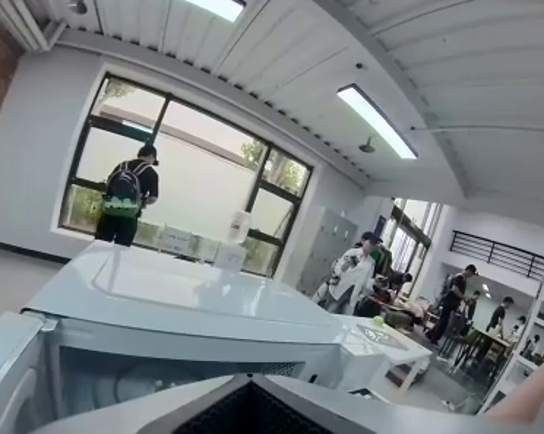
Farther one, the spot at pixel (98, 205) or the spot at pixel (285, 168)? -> the spot at pixel (285, 168)
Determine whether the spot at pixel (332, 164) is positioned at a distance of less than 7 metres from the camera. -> yes
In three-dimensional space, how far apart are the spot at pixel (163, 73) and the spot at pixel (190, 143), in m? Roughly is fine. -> roughly 1.0 metres
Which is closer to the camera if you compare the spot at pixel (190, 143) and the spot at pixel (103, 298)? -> the spot at pixel (103, 298)
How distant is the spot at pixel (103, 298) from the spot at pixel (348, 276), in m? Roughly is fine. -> roughly 2.7 metres
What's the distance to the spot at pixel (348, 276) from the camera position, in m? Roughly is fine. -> roughly 2.6 metres
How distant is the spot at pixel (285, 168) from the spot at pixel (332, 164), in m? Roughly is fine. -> roughly 0.8 metres
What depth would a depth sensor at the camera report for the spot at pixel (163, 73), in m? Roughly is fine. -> roughly 2.6 metres
